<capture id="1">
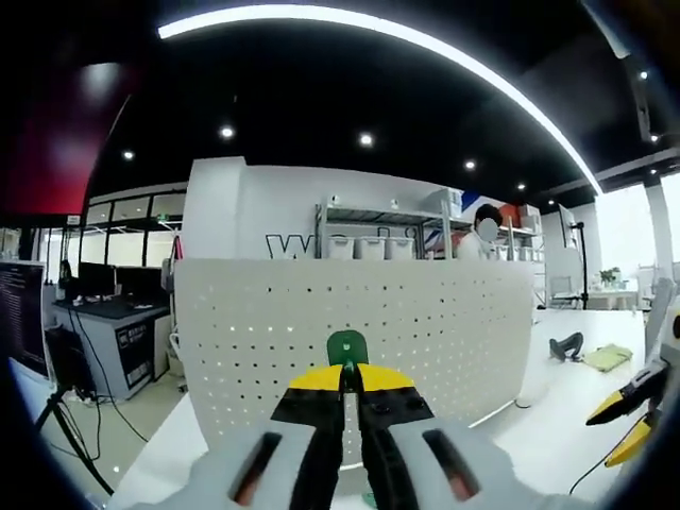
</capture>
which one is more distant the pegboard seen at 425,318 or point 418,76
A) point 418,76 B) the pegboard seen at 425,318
A)
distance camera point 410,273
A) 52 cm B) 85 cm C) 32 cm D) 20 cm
C)
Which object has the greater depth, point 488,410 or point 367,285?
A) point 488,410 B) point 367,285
A)
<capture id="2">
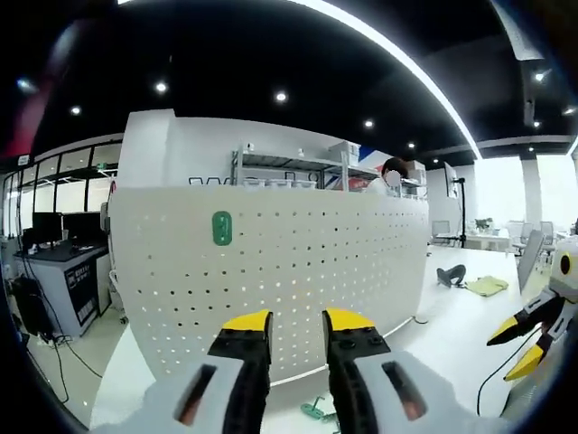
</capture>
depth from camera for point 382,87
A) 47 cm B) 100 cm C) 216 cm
C)
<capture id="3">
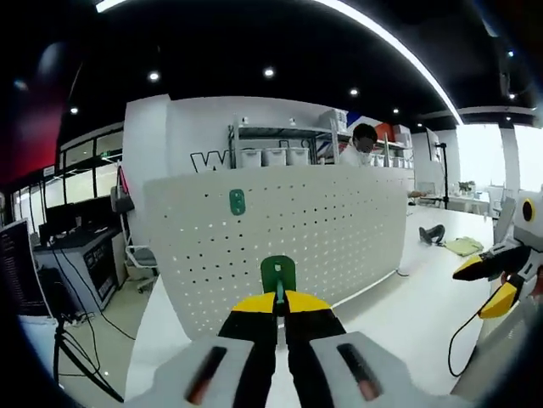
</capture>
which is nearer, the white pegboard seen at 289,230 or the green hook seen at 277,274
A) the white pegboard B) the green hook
B)
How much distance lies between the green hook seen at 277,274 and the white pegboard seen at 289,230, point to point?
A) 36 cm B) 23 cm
B)
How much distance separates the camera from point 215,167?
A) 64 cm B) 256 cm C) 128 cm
B)
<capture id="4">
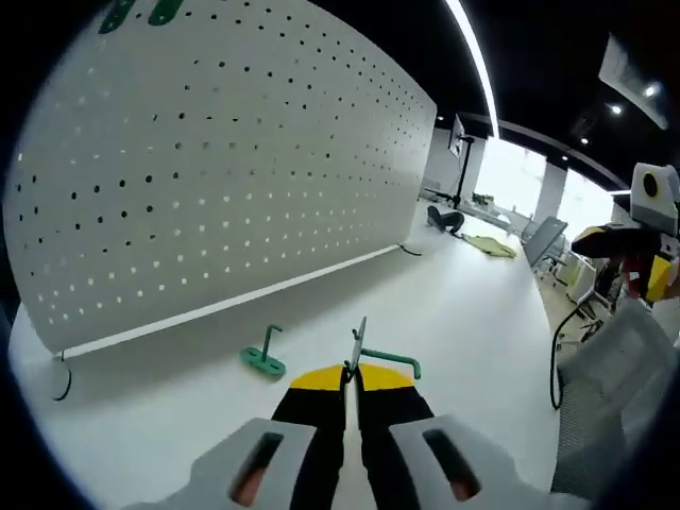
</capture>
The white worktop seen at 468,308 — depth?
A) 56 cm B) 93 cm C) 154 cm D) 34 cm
D)
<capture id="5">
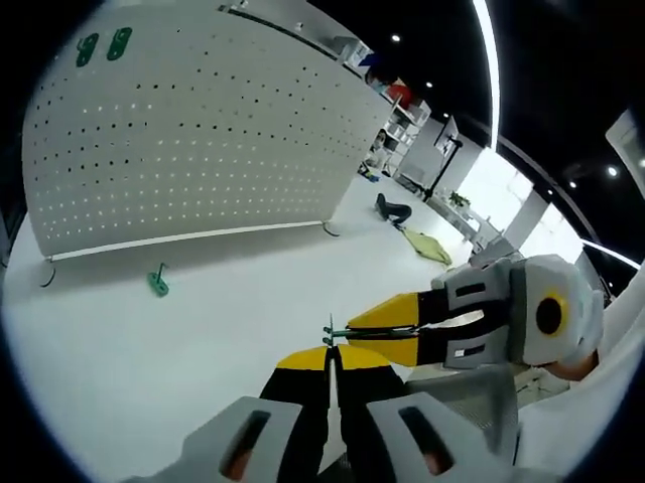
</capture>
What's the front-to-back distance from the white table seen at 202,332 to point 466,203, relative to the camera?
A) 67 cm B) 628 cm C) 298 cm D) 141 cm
C)
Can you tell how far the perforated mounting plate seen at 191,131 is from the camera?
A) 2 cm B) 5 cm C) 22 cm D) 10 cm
C)
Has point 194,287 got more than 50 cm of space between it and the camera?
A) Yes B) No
B)
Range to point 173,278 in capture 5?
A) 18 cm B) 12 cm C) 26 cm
C)
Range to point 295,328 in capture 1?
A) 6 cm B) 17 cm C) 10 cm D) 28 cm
D)
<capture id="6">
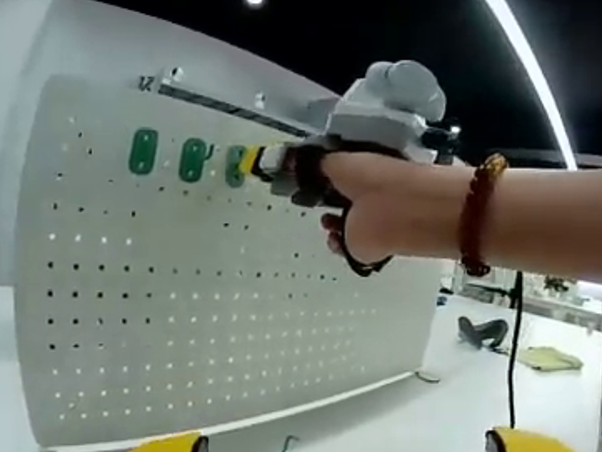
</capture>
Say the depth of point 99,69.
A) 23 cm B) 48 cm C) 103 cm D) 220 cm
D)
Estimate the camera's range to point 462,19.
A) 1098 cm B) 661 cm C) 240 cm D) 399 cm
C)
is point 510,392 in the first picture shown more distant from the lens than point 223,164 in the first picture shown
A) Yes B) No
B)
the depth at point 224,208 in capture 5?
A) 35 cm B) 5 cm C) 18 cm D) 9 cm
A)
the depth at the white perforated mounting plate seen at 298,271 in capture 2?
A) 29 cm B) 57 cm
A)
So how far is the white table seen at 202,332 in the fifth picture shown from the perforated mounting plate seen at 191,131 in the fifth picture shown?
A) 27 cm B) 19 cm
A)
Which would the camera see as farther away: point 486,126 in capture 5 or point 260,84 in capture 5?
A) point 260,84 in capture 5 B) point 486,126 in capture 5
B)
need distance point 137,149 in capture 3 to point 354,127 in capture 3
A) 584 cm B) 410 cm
B)
